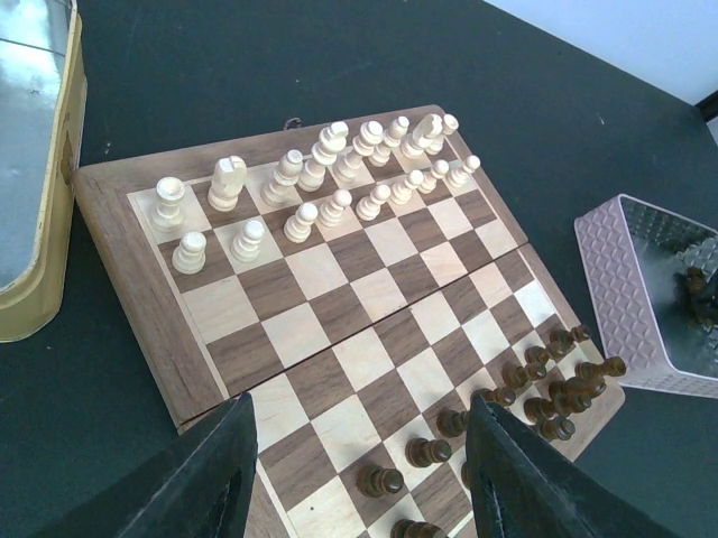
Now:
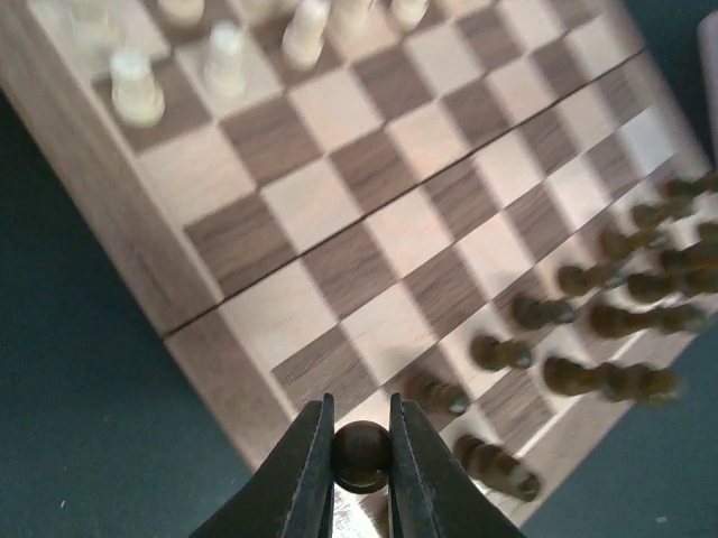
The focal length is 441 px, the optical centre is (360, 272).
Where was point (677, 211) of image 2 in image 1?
[556, 353]
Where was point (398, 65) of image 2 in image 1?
[361, 244]
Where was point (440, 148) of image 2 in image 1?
[387, 301]
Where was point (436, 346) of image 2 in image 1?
[381, 445]
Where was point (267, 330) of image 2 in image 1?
[258, 423]
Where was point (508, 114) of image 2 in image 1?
[434, 280]
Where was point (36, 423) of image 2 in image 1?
[66, 492]
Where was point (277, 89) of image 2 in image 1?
[280, 257]
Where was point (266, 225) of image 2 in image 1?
[263, 347]
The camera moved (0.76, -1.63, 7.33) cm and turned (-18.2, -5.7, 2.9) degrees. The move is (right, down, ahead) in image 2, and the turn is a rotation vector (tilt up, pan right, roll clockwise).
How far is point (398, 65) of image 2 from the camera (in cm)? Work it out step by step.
Match in image 1: (361, 244)
Lens distortion: small
Without the rotation = (361, 244) rotated by (18.2, 5.7, -2.9) degrees = (402, 94)
Shift in y = 94 − 65 = 29 px
Pixels from centre = 94 − 272 = -178 px
Depth = (focal length × move down − pixels from centre × move ahead) ÷ shift = (441 × (-1.63) − (-178) × 7.33) ÷ 29 = (-718.83 − (-1304.74)) ÷ 29 = 585.91 ÷ 29 = 20.2 cm
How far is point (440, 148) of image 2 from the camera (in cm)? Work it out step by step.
Match in image 1: (387, 301)
Lens distortion: small
Without the rotation = (387, 301) rotated by (18.2, 5.7, -2.9) degrees = (431, 155)
Shift in x = 431 − 440 = -9 px, too small to triangulate
Depth ≈ 19.2 cm
